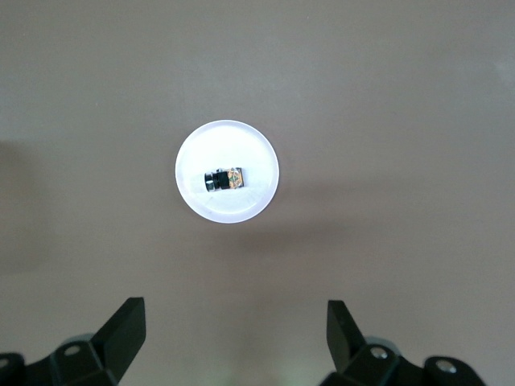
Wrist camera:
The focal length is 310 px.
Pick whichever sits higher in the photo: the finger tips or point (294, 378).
the finger tips
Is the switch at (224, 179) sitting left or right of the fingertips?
left
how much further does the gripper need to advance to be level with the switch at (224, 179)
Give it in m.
0.401 metres
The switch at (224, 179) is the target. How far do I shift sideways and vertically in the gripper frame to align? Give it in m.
left 0.049 metres, up 0.040 metres
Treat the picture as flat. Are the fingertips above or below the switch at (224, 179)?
below
